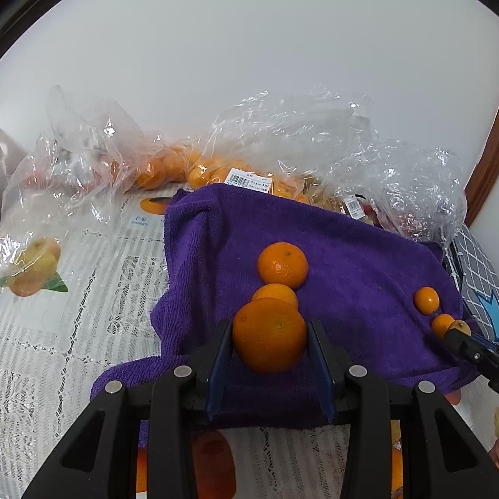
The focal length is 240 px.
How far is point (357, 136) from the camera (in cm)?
33.6
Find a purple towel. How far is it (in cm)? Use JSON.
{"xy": [365, 274], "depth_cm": 25.7}
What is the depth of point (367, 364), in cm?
16.6
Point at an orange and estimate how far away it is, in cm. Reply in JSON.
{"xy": [270, 336], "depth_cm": 10.6}
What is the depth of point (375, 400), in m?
0.061
